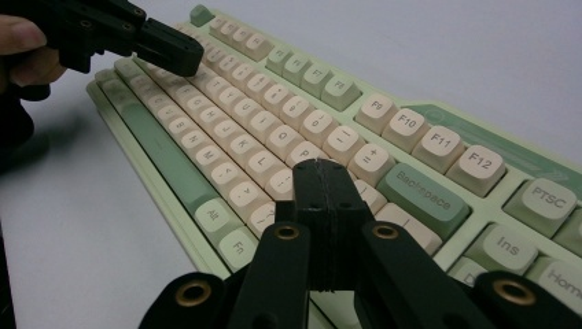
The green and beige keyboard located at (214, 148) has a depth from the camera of 17.4 cm.
